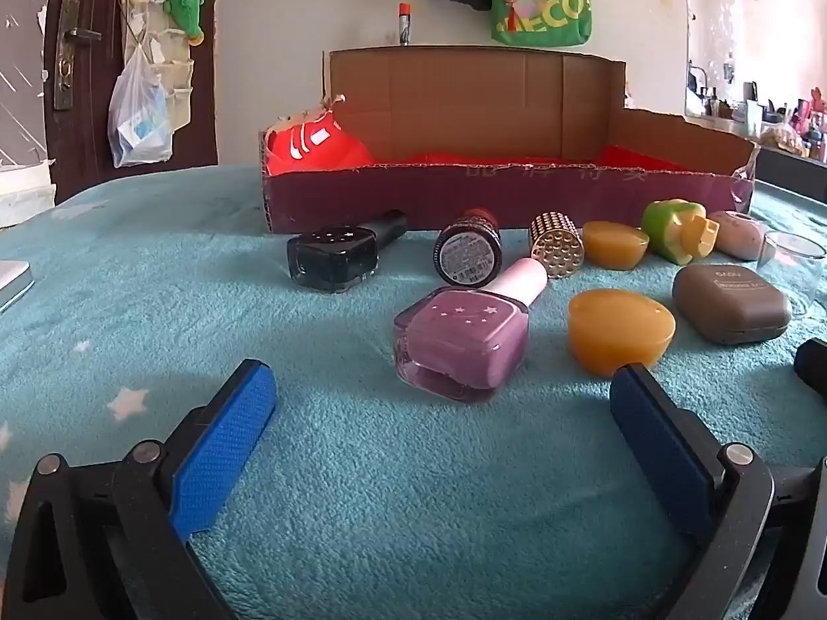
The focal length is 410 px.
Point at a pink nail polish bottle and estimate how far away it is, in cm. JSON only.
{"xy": [460, 341], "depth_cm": 10.9}
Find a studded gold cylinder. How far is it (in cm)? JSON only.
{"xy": [555, 243], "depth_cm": 18.1}
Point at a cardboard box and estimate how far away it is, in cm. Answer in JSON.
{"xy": [463, 101], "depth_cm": 45.8}
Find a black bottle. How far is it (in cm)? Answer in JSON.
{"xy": [332, 258], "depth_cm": 16.5}
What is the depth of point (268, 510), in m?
0.069
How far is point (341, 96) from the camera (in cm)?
41.7
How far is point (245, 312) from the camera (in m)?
0.149
